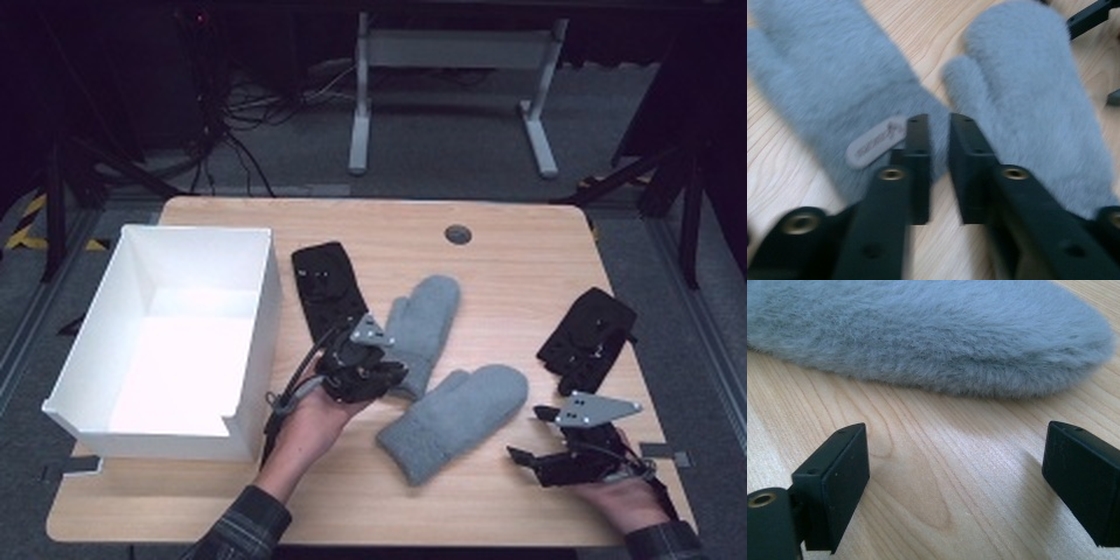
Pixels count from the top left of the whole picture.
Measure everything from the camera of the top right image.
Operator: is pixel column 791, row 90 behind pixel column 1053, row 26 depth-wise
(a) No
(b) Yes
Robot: a
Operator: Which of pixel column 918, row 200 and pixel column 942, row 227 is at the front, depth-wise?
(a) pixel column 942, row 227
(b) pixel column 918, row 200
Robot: b
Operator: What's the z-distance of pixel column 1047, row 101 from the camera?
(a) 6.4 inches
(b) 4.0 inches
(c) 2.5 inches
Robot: a
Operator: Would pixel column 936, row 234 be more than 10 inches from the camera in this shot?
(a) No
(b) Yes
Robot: a
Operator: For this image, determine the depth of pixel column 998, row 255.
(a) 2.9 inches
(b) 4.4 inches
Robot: a
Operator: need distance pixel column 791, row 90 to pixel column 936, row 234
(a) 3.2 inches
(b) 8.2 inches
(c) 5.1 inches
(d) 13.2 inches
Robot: c
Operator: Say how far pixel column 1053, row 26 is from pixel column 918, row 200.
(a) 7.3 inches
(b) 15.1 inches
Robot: a
